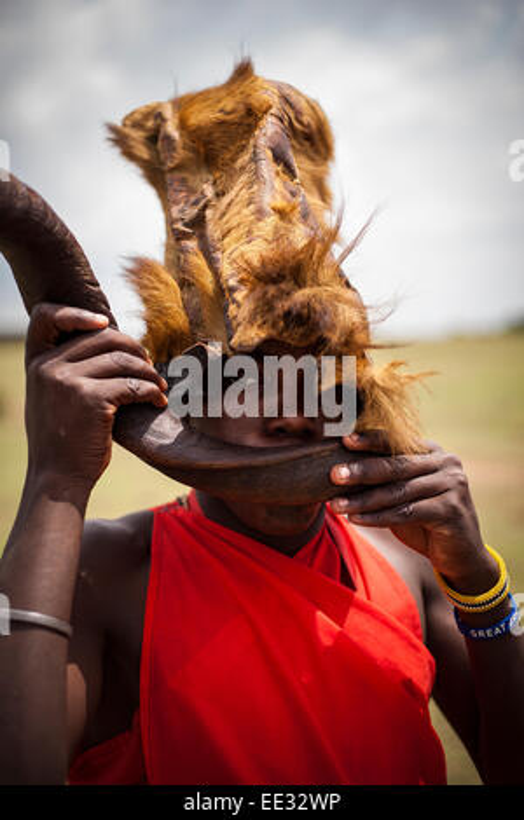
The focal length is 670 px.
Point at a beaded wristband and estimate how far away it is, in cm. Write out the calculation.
Position in the image: (482, 597)
Edges: (451, 601), (509, 580)
Apparent span = √((509 - 451)² + (601 - 580)²) = 62 px
Physical span ≈ 7.3 cm
Depth = focal length × physical span / apparent span = 670 × 7.3 / 62 = 78.9 cm
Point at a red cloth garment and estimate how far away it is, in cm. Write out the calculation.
Position in the image: (276, 665)
Edges: (144, 644), (430, 690)
Apparent span = √((430 - 144)² + (690 - 644)²) = 290 px
Physical span ≈ 34.6 cm
Depth = focal length × physical span / apparent span = 670 × 34.6 / 290 = 79.9 cm
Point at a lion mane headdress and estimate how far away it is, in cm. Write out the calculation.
Position in the image: (252, 238)
Edges: (179, 98), (395, 451)
Apparent span = √((395 - 179)² + (451 - 98)²) = 414 px
Physical span ≈ 44.4 cm
Depth = focal length × physical span / apparent span = 670 × 44.4 / 414 = 71.9 cm
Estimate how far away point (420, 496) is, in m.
0.721
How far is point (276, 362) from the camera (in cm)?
66.8
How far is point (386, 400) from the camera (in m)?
0.686
